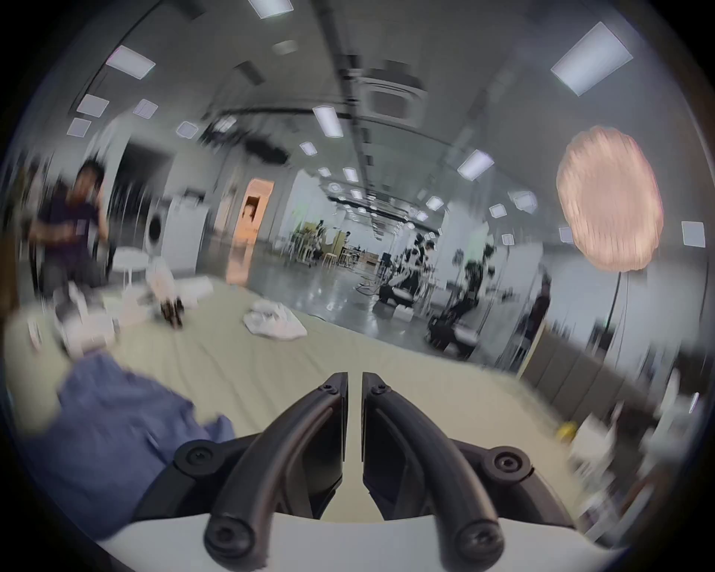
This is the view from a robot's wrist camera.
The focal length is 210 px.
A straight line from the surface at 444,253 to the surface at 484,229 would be 2.06 metres long.
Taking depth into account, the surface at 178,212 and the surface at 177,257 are 0.51 metres apart.
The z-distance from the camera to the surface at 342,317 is 2.77 metres.
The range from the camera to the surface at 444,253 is 5.61 metres.
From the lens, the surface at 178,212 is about 1.60 metres away.
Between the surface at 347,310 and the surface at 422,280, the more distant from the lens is the surface at 422,280.
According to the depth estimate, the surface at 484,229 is 3.55 metres from the camera.
